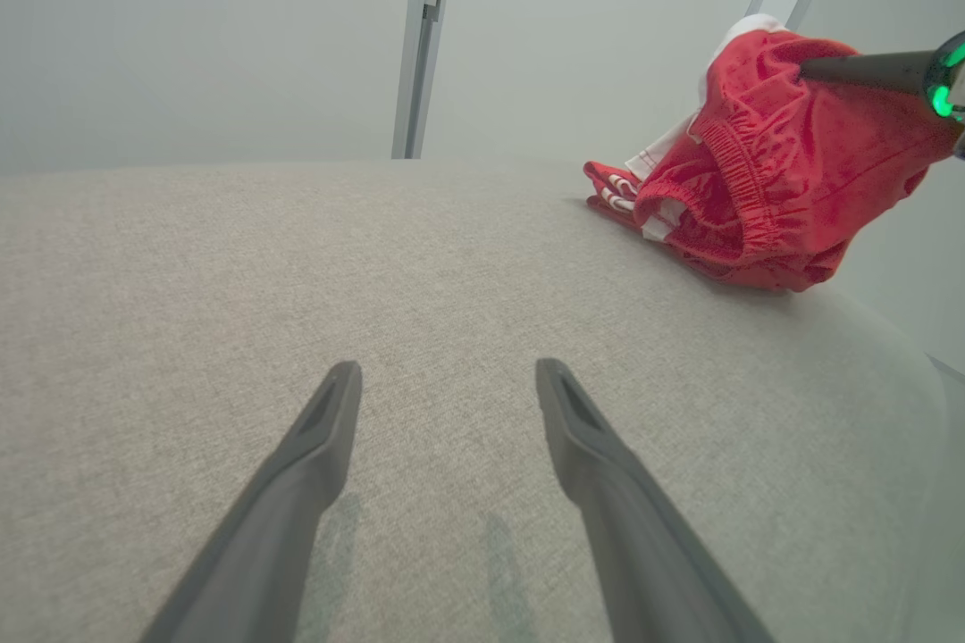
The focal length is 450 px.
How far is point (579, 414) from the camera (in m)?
0.087
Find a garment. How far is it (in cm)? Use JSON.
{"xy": [796, 157], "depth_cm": 27.7}
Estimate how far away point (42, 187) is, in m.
0.242
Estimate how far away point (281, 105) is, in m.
0.609
